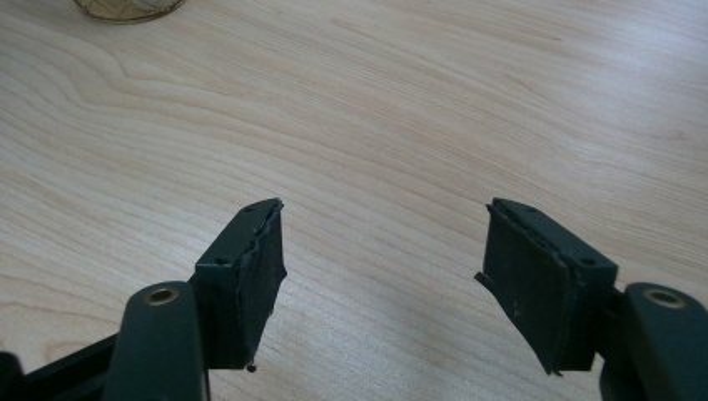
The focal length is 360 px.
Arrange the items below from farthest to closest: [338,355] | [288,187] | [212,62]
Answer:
1. [212,62]
2. [288,187]
3. [338,355]

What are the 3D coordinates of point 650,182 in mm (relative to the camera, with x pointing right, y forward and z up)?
(144, 174, 8)

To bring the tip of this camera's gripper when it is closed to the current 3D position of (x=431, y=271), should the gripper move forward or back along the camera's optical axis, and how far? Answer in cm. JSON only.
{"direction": "forward", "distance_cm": 3.1}

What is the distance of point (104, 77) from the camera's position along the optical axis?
0.648ft

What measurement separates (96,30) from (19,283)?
0.164m

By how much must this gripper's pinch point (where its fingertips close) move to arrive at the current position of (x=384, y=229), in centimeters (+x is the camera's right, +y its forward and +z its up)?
(0.4, 4.0, -0.6)

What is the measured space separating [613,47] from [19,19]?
37.8 cm

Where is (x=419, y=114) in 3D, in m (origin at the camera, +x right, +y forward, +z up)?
(0.035, 0.193, 0.045)

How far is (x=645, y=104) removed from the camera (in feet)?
0.677

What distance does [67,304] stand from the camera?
0.129 m

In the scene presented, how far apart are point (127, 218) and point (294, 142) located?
3.11 inches

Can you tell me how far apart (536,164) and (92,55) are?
0.250 m

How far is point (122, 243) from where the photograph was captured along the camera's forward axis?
0.471 feet

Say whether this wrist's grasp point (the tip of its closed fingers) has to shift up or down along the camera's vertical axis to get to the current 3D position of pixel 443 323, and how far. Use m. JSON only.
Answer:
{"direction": "down", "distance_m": 0.038}

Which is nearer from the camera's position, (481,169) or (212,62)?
(481,169)

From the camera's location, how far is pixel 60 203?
15.2cm

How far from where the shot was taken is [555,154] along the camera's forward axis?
0.596 ft

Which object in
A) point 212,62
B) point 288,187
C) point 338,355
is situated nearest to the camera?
point 338,355

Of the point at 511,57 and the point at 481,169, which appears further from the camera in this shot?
the point at 511,57

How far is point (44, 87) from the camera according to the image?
0.191 metres

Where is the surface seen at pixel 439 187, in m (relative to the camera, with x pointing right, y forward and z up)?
(0.040, 0.166, 0.006)

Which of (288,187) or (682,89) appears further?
(682,89)

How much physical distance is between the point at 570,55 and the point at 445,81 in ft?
0.298

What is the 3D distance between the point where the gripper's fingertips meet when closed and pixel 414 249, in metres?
0.042

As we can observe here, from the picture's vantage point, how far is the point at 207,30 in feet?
0.739

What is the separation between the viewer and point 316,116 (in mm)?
189

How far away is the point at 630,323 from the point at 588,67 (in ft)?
0.713
